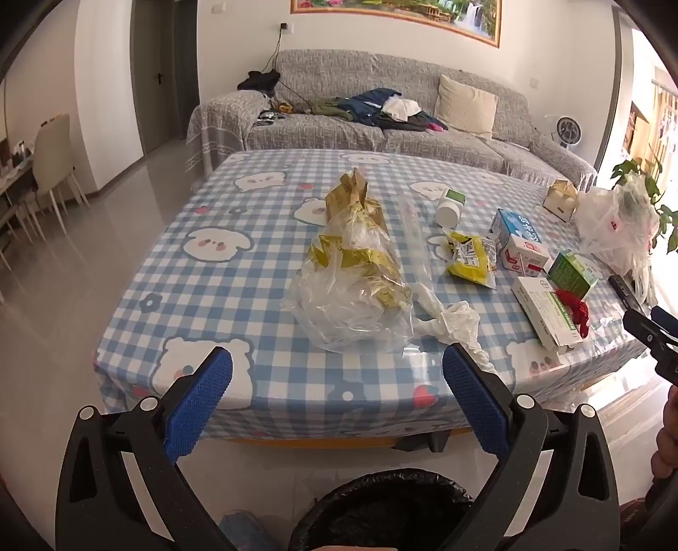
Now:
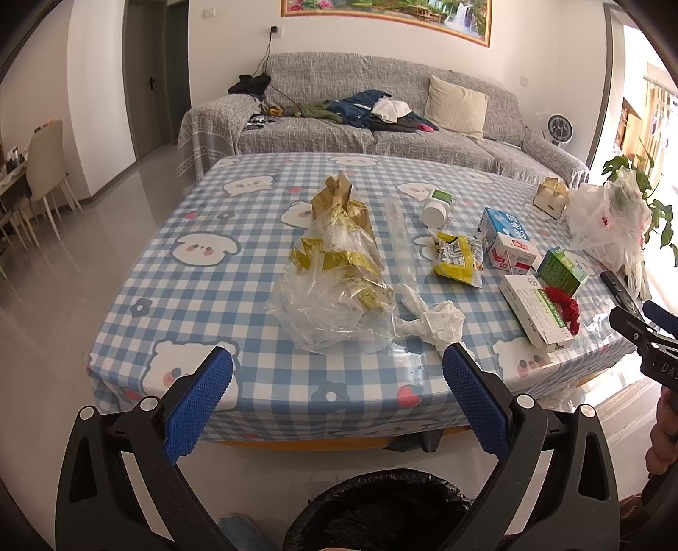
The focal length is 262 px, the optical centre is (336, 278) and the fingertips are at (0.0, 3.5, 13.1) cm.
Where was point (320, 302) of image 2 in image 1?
[339, 300]
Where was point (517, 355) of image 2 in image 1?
[529, 357]
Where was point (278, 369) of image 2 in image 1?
[294, 367]
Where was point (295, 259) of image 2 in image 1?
[313, 256]
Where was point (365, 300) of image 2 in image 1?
[383, 299]
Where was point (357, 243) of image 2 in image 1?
[376, 241]
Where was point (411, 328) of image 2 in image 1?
[427, 328]
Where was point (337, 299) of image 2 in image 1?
[357, 298]
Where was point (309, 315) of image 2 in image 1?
[328, 313]
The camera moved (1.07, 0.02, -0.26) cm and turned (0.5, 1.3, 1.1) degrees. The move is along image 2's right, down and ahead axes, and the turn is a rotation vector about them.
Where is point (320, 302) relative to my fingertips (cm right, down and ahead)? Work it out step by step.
Same point in image 1: (339, 300)
Lens distortion: small
With the camera's turn undone = (339, 300) rotated by (-0.5, -1.3, -1.1) degrees = (333, 302)
Disparity in x = 333 - 320 = 13 px
Pixels from centre = 333 - 336 = -3 px
Depth = (focal length * move right - pixels from centre * move ahead) / disparity = (262 * 1.07 - (-3) * (-0.26)) / 13 = (280.34 - 0.78) / 13 = 279.56 / 13 = 21.5 cm
Right of the camera = (x - centre x) * depth / focal length = (320 - 336) * 21.5 / 262 = -1.3 cm
Down from the camera = (y - centre y) * depth / focal length = (302 - 278) * 21.5 / 262 = 2.0 cm
Offset = (right, down, depth) - fingertips = (-1.3, 2.0, 21.5) - (0.0, 3.5, 13.1) = (-1.3, -1.5, 8.4) cm
Would closing now pinch that exact spot? no
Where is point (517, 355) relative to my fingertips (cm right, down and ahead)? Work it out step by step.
Same point in image 1: (529, 357)
Lens distortion: too large to triangulate
Depth: about 22.0 cm
Right of the camera: about 19.2 cm
Down from the camera: about 8.2 cm
Offset = (right, down, depth) - fingertips = (19.2, 8.2, 22.0) - (0.0, 3.5, 13.1) = (19.2, 4.7, 8.9) cm
Would closing now pinch that exact spot? no
